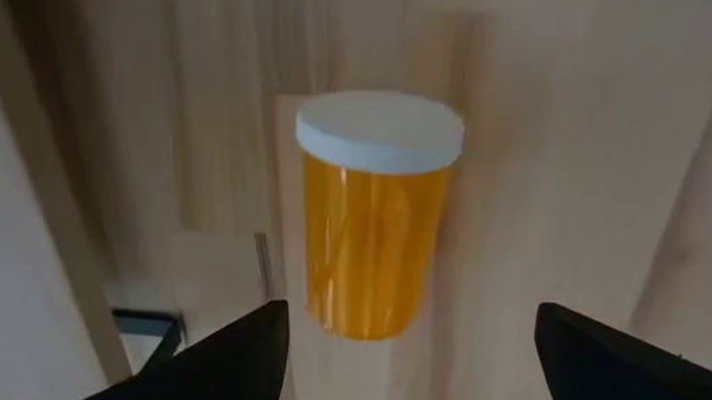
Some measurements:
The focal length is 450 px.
**Question:** Give me the width of the tipped bottle at x=374, y=216, please.
**Answer:** 38 mm

**Question:** How long is the tipped bottle at x=374, y=216 in actual size?
**Answer:** 75 mm

**Question:** Depth estimate for the tipped bottle at x=374, y=216, please.
**Answer:** 113 mm

